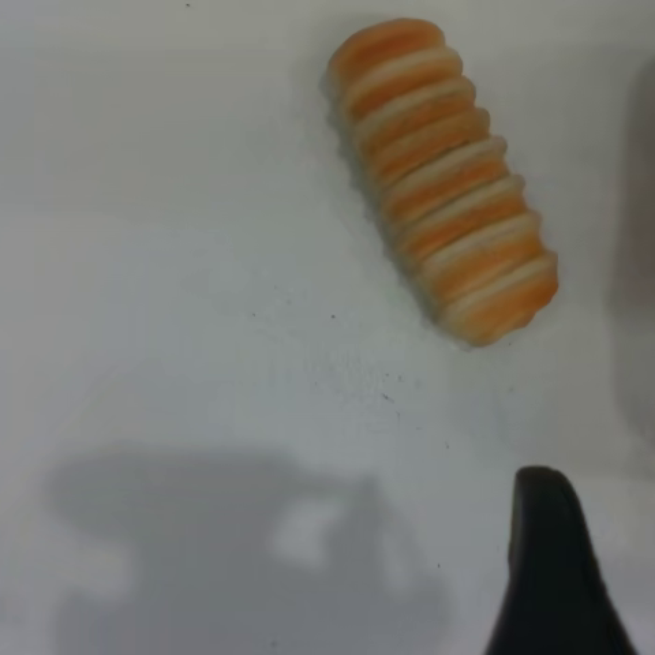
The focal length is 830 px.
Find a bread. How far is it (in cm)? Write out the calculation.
Pixel: (460, 224)
Edges: (371, 27), (512, 329)
Size in the image = √((512 - 371)² + (329 - 27)²) = 333 px
True size ≈ 12.4 cm
Depth = focal length × true size / size in the image = 830 × 12.4 / 333 = 30.9 cm
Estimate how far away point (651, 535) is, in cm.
33.4
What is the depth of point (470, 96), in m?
0.32
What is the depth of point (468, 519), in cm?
32.4
